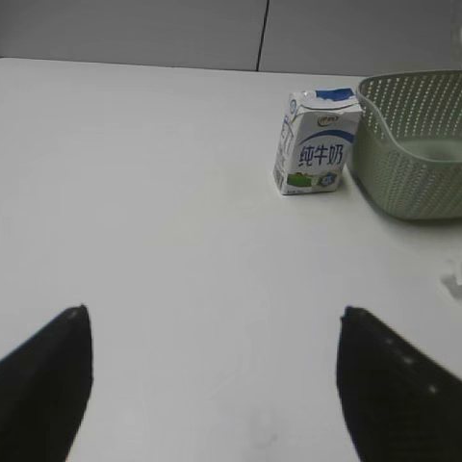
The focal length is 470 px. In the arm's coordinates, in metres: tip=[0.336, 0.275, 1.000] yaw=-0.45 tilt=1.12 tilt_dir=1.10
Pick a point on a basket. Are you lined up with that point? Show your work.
Basket: at (435, 184)
Where the gripper would land if it went straight down: below the picture
Offset right in the picture ≈ 0.202 m
Offset up in the picture ≈ 0.245 m
Picture right, in the arm's axes = (cos(yaw), sin(yaw)) = (cos(-0.45), sin(-0.45)) = (0.900, -0.435)
Picture up, in the arm's axes = (-sin(yaw), cos(yaw)) = (0.435, 0.900)
Move = offset right * picture right + offset up * picture up = 0.202 * (0.900, -0.435) + 0.245 * (0.435, 0.900) = (0.288, 0.133) m
Target = tip + move = (0.336, 0.275) + (0.288, 0.133) = (0.624, 0.408) m
Length of the move = sqrt(0.288^2 + 0.133^2) = 0.317 m
Lined up (within 0.02 m)? 0.317 >= 0.02, so no
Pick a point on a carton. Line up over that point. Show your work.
Carton: at (315, 155)
Where the gripper would land if it went straight down: below the picture
Offset right in the picture ≈ 0.109 m
Offset up in the picture ≈ 0.298 m
Picture right, in the arm's axes = (cos(yaw), sin(yaw)) = (cos(-0.45), sin(-0.45)) = (0.900, -0.435)
Picture up, in the arm's axes = (-sin(yaw), cos(yaw)) = (0.435, 0.900)
Move = offset right * picture right + offset up * picture up = 0.109 * (0.900, -0.435) + 0.298 * (0.435, 0.900) = (0.228, 0.221) m
Target = tip + move = (0.336, 0.275) + (0.228, 0.221) = (0.564, 0.496) m
Length of the move = sqrt(0.228^2 + 0.221^2) = 0.318 m
Lined up before moving (within 0.02 m)? 0.318 >= 0.02, so no
